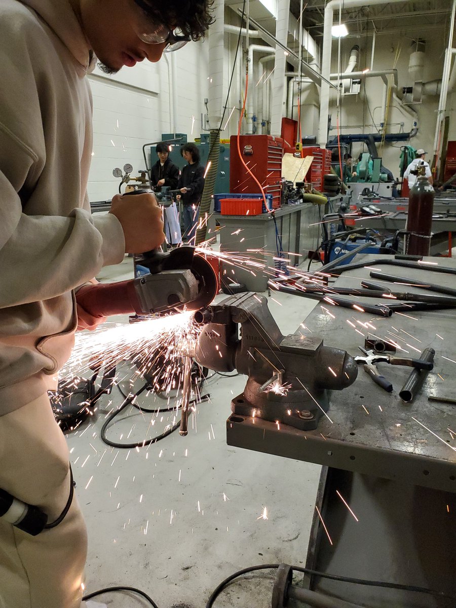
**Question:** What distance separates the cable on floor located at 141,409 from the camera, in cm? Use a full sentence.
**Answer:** From the lens, the cable on floor located at 141,409 is about 238.7 cm away.

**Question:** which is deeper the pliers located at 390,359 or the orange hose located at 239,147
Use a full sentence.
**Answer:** Out of the pliers located at 390,359 and the orange hose located at 239,147, the one further from the camera is the orange hose.

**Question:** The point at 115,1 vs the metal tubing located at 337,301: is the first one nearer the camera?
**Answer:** yes

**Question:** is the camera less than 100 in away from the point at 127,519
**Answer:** yes

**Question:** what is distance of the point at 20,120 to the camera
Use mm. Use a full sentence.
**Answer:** The distance from the camera to the point at 20,120 is 1044 mm.

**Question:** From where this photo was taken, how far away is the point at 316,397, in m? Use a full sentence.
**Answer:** Seen from the camera, the point at 316,397 lies at a depth of 1.262 m.

